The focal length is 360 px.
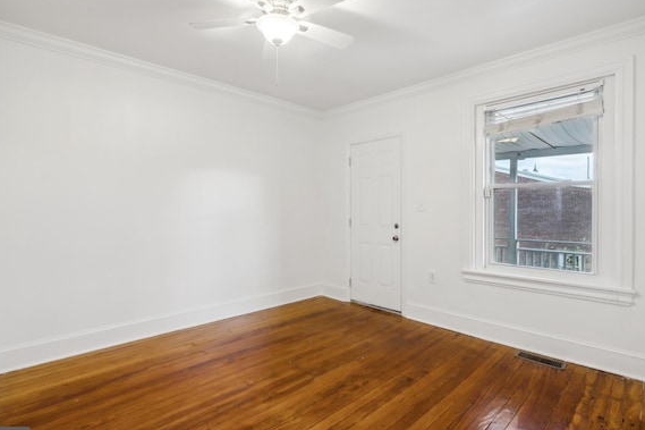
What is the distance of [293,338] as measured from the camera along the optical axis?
339 cm

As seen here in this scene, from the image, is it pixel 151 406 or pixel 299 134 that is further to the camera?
pixel 299 134

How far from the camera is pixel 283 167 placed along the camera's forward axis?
4563 mm

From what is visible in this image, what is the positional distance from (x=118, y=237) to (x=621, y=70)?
14.2 feet

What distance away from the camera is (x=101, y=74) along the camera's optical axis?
3.06 m

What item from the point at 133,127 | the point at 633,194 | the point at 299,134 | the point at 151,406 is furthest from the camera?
the point at 299,134

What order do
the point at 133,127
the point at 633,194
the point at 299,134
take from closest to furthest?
the point at 633,194 → the point at 133,127 → the point at 299,134

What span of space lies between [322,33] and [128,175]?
7.12 ft

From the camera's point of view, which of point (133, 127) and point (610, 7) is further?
point (133, 127)

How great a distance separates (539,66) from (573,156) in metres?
0.83

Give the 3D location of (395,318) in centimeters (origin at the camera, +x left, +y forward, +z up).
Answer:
(-81, 401, -115)

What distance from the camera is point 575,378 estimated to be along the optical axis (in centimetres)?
268

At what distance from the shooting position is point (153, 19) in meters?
2.54

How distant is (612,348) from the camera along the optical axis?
2.78m

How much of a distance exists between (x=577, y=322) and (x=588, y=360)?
0.28 metres

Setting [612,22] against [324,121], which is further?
[324,121]

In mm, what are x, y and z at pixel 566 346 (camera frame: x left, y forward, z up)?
(-1993, 2978, -1075)

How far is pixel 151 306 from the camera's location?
11.1ft

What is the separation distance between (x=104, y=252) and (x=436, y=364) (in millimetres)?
2986

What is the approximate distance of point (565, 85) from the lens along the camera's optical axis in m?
3.00

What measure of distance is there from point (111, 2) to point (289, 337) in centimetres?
302

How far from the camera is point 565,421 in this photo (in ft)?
7.09

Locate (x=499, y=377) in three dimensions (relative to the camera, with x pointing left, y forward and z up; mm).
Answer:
(-1309, 2689, -1202)
